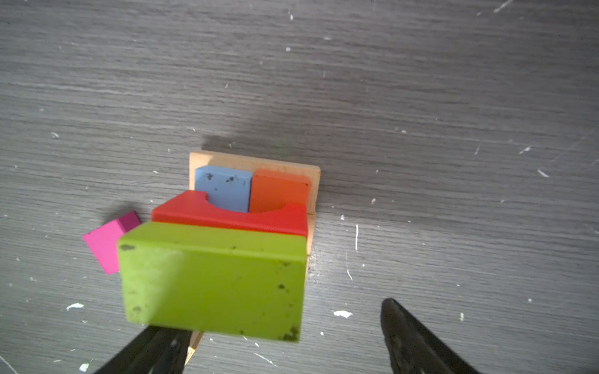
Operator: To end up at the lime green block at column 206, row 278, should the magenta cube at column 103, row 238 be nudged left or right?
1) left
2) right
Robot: 2
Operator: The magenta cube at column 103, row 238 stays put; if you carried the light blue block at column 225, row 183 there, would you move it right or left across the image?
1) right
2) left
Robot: 2
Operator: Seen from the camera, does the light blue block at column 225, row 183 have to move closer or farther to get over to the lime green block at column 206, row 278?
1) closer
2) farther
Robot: 1
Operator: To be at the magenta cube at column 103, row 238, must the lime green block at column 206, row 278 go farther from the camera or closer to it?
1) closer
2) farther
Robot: 2
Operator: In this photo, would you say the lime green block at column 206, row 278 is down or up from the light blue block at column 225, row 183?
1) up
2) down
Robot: 2
